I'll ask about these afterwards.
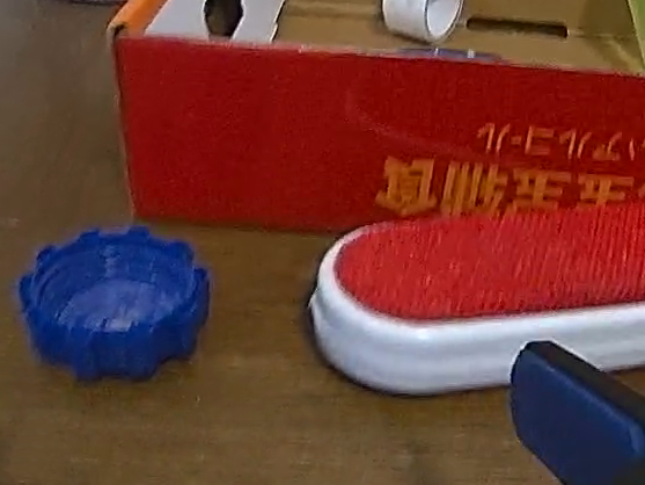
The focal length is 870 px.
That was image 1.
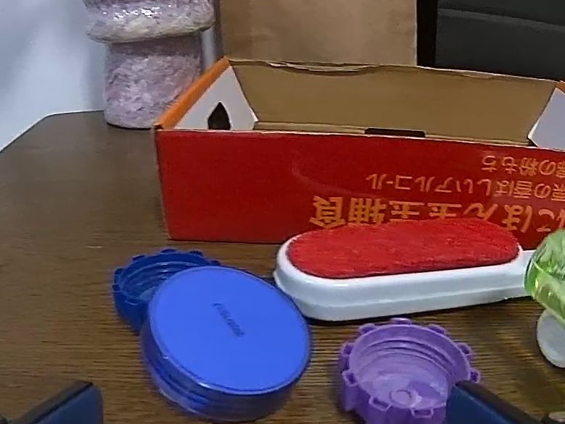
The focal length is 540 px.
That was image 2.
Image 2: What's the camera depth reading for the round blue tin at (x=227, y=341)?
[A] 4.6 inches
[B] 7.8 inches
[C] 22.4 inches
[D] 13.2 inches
B
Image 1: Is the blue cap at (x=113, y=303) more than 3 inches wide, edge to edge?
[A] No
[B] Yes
A
